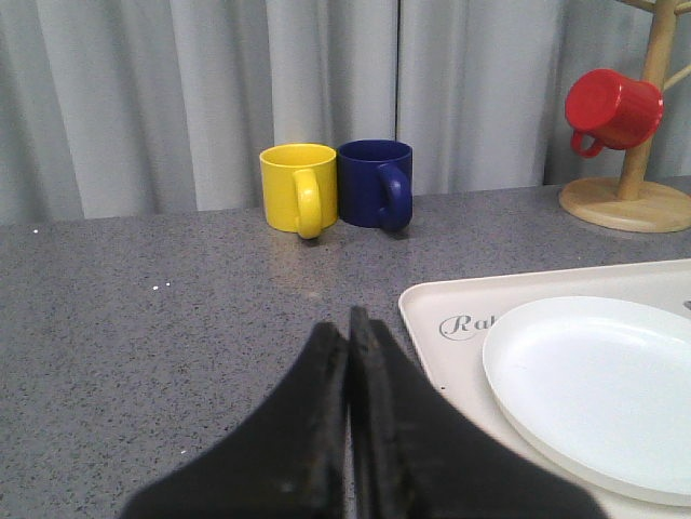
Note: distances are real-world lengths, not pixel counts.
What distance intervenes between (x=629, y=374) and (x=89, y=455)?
1.184 feet

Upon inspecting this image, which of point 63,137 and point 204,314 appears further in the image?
point 63,137

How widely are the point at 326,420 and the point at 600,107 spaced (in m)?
0.547

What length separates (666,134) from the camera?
722 millimetres

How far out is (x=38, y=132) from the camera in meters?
0.651

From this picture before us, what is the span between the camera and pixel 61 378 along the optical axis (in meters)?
0.391

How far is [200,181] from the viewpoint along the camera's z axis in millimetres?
661

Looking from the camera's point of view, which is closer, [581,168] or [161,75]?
[161,75]

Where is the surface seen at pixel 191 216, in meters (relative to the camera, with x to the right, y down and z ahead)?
(-0.192, -0.023, 0.658)

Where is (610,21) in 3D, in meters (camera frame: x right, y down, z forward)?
(0.317, -0.257, 0.641)

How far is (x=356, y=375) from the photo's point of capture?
0.349 feet

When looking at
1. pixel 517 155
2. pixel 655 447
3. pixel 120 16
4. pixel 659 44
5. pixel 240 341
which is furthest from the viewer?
pixel 517 155

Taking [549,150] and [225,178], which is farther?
[549,150]

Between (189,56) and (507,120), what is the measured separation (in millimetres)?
390

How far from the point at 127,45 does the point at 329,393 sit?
62.9 cm

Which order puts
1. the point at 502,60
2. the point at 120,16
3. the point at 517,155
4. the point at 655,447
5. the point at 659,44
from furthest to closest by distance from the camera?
1. the point at 517,155
2. the point at 502,60
3. the point at 120,16
4. the point at 659,44
5. the point at 655,447

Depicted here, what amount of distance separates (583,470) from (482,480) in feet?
0.911

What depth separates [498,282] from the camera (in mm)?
481

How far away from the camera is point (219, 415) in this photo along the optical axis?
1.155 ft

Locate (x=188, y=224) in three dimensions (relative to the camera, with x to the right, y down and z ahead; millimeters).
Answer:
(-190, -13, 638)

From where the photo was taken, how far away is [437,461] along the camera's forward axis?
6.6cm

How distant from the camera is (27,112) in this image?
0.642 m

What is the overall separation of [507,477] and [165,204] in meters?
0.690
